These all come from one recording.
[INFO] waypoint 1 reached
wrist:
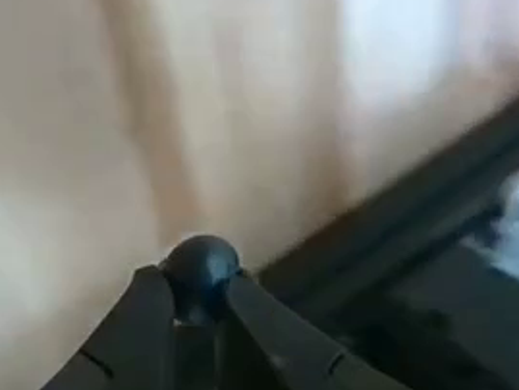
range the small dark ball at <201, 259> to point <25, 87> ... 4.1 centimetres.
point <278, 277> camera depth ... 16.6 centimetres.
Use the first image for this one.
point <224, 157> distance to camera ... 14.0 centimetres.
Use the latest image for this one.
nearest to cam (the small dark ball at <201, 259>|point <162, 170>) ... The small dark ball at <201, 259>.
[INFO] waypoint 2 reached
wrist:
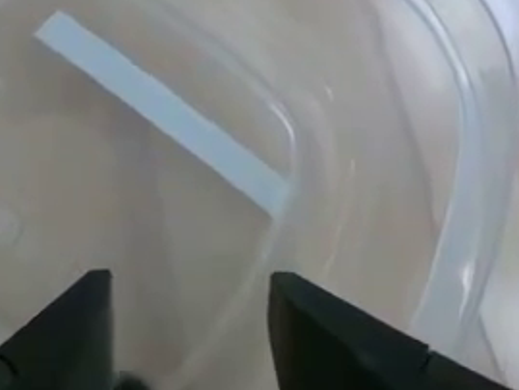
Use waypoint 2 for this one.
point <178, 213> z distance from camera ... 17.0 centimetres.
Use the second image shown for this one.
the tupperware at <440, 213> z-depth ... 21.3 centimetres.
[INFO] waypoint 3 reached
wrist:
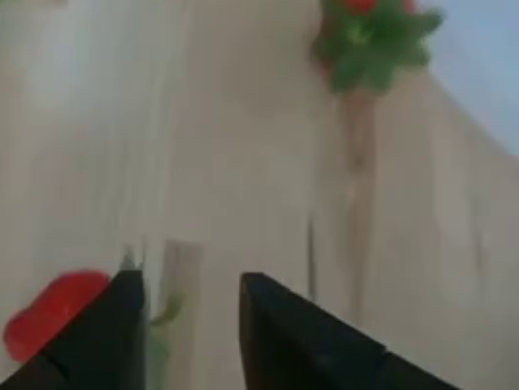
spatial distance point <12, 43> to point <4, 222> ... 6.4 centimetres.
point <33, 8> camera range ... 20.5 centimetres.
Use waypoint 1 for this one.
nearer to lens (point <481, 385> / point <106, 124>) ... Point <106, 124>.
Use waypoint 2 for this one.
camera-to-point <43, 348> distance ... 7.2 centimetres.
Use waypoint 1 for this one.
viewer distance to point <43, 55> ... 10.1 centimetres.
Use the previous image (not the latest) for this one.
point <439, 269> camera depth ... 20.5 centimetres.
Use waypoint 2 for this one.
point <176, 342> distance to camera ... 15.9 centimetres.
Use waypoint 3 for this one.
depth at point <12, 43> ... 19.6 centimetres.
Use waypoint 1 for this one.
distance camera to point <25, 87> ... 10.1 centimetres.
